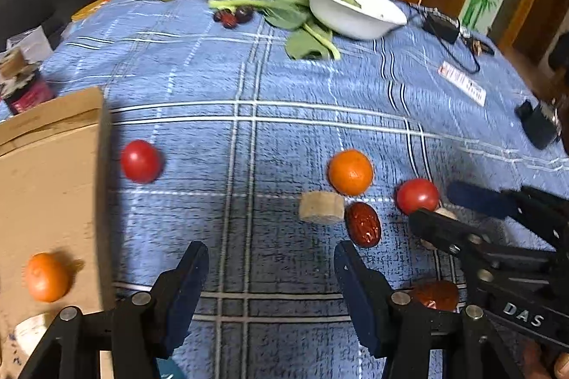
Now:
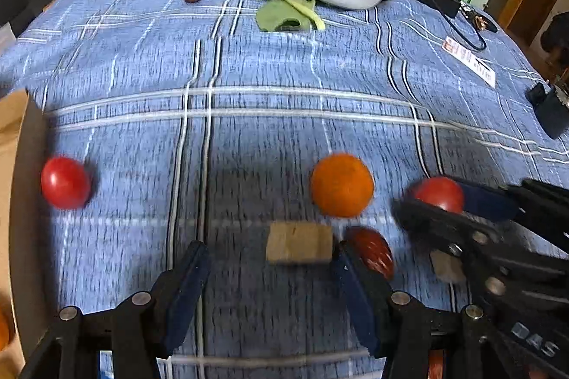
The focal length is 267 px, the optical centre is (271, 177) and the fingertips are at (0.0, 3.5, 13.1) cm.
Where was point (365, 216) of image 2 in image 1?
[367, 196]
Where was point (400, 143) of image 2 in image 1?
[395, 147]
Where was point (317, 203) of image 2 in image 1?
[332, 185]
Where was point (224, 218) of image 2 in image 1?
[267, 193]
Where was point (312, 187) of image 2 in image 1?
[328, 174]
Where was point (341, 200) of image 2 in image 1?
[349, 181]
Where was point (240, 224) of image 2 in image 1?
[278, 198]
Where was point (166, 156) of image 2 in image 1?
[222, 148]
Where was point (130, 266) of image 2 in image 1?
[192, 226]
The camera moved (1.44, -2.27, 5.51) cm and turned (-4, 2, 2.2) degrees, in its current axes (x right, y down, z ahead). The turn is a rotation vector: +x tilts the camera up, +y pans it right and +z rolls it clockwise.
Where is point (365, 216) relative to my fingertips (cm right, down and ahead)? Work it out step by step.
In image 1: (367, 196)
Lens distortion: small
Without the rotation = (367, 196) rotated by (4, -2, -2.2) degrees = (357, 174)
Disparity in y = 174 - 216 = -42 px
Pixels from centre = 174 - 177 = -3 px
Depth = (focal length * move down - pixels from centre * move ahead) / disparity = (267 * (-2.27) - (-3) * 5.51) / (-42) = (-606.09 - (-16.53)) / (-42) = -589.56 / (-42) = 14.0 cm
Right of the camera ≈ 5.2 cm
Down from the camera ≈ 2.2 cm
From the fingertips = (right, down, depth) - fingertips = (5.2, 2.2, 14.0) - (0.0, 3.5, 13.1) = (5.2, -1.3, 0.9) cm
Would closing now pinch that exact spot? no
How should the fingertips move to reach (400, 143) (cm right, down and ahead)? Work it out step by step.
In image 1: (395, 147)
Lens distortion: large, but it has little effect on this depth
Without the rotation = (395, 147) rotated by (4, -2, -2.2) degrees = (384, 124)
Disparity in y = 124 - 143 = -19 px
Pixels from centre = 124 - 177 = -53 px
Depth = (focal length * move down - pixels from centre * move ahead) / disparity = (267 * (-2.27) - (-53) * 5.51) / (-19) = (-606.09 - (-292.03)) / (-19) = -314.06 / (-19) = 16.5 cm
Right of the camera ≈ 8.8 cm
Down from the camera ≈ -2.3 cm
From the fingertips = (right, down, depth) - fingertips = (8.8, -2.3, 16.5) - (0.0, 3.5, 13.1) = (8.8, -5.8, 3.4) cm
Would closing now pinch that exact spot? no
